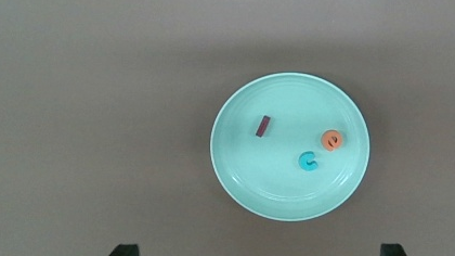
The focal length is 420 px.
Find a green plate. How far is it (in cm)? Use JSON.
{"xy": [258, 169], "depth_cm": 55.2}
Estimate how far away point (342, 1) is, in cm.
50.0
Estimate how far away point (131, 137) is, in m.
0.548
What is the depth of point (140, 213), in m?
0.575
